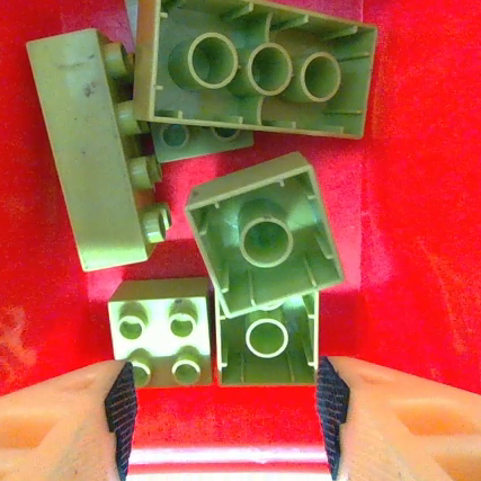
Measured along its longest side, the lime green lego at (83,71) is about sixty-two millimetres.
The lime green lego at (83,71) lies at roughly one hundred fourteen millimetres from the camera.
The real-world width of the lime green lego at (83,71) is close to twenty-three millimetres.
